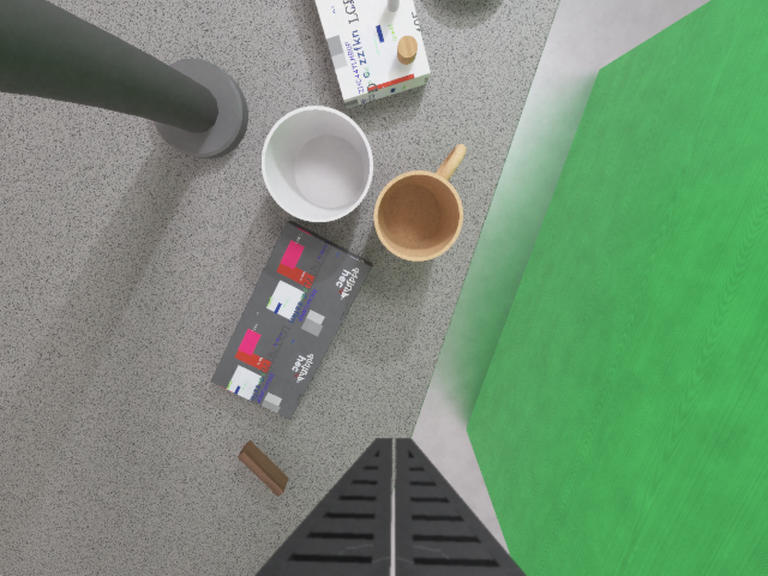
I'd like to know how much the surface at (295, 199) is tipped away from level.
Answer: 82 deg
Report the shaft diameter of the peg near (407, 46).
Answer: 18mm
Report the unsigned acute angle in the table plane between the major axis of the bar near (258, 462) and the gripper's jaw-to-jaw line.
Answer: 50 deg
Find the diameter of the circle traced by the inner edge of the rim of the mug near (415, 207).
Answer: 69mm
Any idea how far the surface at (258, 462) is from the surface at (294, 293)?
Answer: 211mm
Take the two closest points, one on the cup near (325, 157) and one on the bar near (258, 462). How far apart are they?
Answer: 283mm
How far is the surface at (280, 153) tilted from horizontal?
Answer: 83 deg
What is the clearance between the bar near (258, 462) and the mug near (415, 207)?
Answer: 294mm
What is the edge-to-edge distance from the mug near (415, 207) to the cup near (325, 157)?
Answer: 11mm
